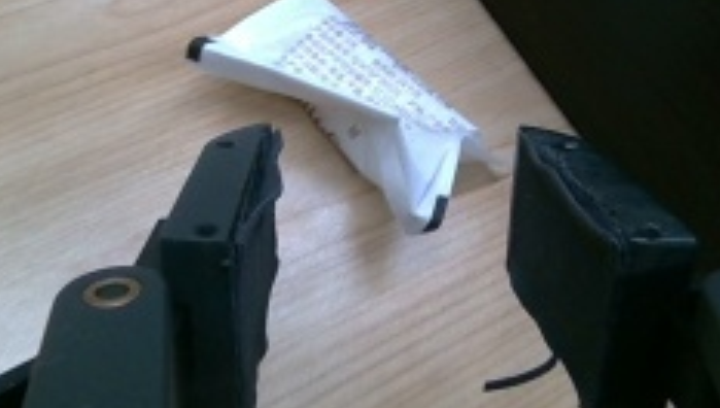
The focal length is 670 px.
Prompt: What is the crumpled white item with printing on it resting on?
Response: It is resting on a light wood-grain surface.

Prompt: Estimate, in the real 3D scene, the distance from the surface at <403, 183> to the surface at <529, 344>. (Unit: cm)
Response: 4.4

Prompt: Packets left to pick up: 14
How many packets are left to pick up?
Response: 14 packets

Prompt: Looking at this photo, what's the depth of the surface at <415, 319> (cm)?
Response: 13.7

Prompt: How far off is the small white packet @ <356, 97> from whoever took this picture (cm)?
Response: 13.3

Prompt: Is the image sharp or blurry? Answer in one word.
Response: Blurry

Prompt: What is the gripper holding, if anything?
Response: The gripper is not holding anything.

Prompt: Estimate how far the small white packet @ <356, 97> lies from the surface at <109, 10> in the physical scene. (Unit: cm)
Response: 6.2

